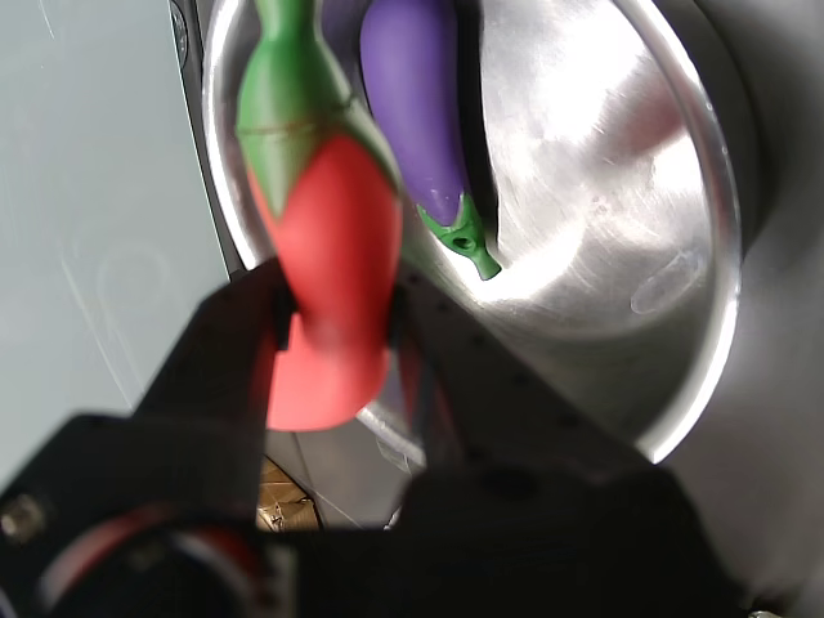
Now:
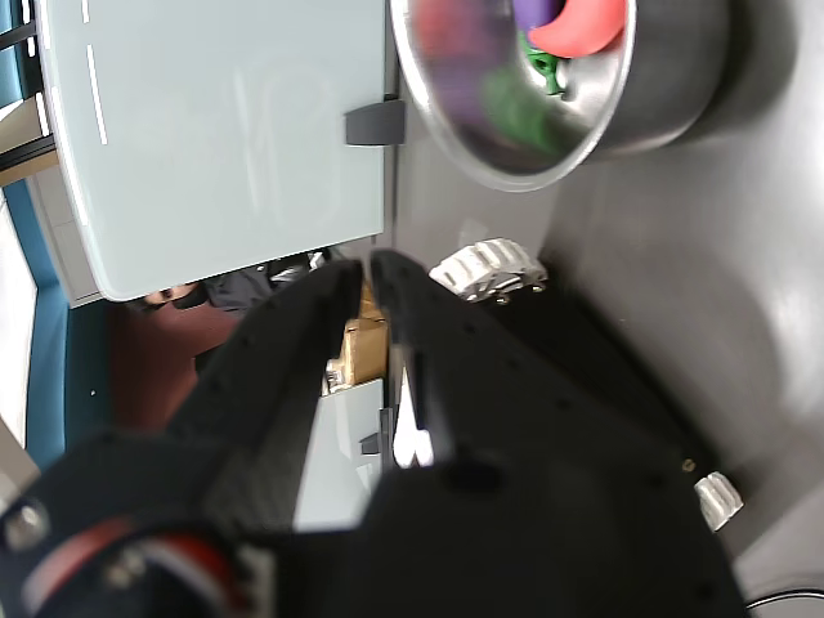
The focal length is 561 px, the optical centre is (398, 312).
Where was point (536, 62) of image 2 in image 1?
[453, 242]
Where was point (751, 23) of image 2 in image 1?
[776, 153]
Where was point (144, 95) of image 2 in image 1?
out of view
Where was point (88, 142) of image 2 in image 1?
out of view
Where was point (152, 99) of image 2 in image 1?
out of view
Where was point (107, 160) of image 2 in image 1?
out of view
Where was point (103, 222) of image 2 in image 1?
out of view
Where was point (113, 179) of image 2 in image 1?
out of view
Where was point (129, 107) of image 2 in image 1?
out of view
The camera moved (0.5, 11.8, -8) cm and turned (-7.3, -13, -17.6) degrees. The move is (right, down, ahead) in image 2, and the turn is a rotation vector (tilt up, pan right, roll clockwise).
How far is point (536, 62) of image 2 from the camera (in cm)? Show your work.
Match in image 1: (453, 242)
Lens distortion: too large to triangulate
Estimated depth ≈ 32.8 cm
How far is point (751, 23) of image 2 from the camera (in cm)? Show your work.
Match in image 1: (776, 153)
Lens distortion: too large to triangulate
Estimated depth ≈ 19.1 cm
